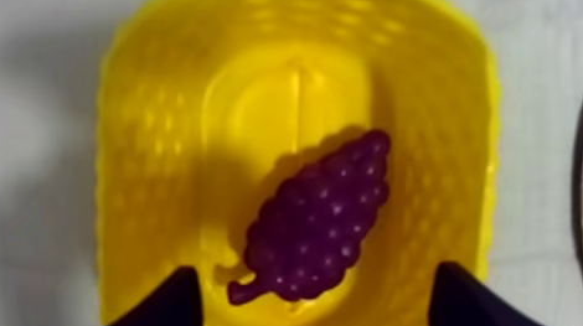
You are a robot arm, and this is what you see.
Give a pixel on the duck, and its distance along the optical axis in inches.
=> no duck in this image
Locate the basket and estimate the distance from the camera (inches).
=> (138, 176), 9.4 in
